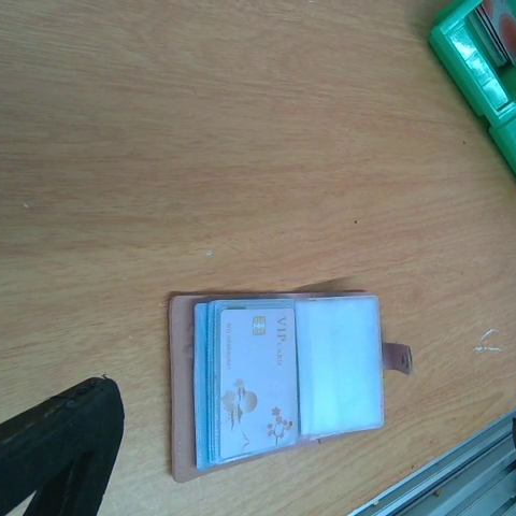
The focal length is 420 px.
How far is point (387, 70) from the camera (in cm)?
38.7
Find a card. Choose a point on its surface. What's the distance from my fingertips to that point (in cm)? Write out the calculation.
Where the fingertips would meet: at (317, 403), depth ≈ 9.5 cm
Card: at (257, 366), depth ≈ 26.1 cm
Forward = object depth - fingertip depth = 26.1 - 9.5 = 16.6 cm
Right of the fingertips ≈ -3.6 cm
Down from the fingertips ≈ 3.5 cm
Distance = √(forward² + right² + down²) = √(16.6² + (-3.6)² + 3.5²) = 17.3 cm
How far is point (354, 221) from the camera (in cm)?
34.0
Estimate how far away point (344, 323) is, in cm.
29.6
